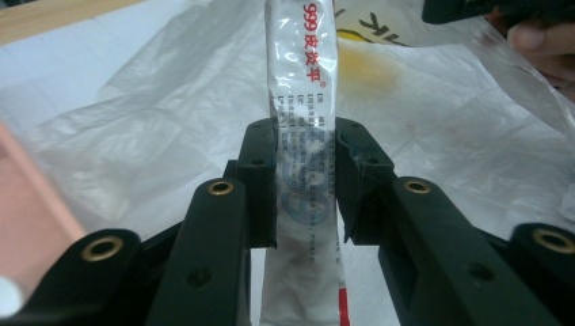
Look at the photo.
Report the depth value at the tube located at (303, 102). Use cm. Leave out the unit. 8.6
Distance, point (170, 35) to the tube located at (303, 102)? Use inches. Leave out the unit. 11.9
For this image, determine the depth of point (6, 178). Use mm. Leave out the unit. 214
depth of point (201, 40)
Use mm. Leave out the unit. 326
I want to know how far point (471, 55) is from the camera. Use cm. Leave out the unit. 36.0
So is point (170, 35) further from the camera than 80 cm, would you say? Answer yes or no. no
